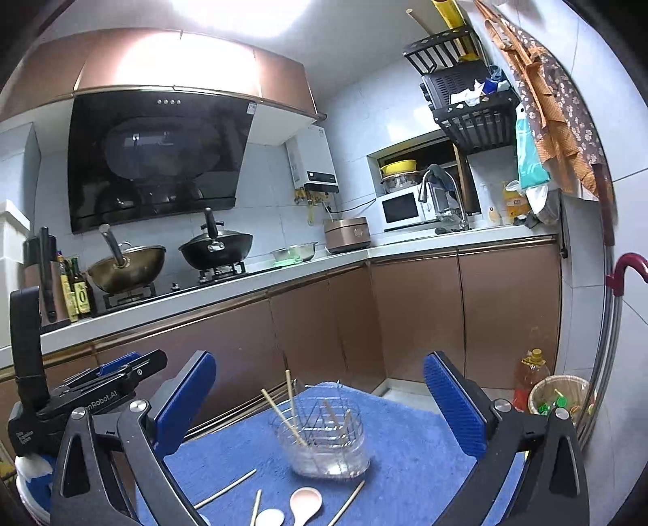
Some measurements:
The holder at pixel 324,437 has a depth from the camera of 12.3 in.
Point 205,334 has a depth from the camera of 24.7 in.
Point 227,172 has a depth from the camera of 43.3 in.
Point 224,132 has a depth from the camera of 36.9 in.
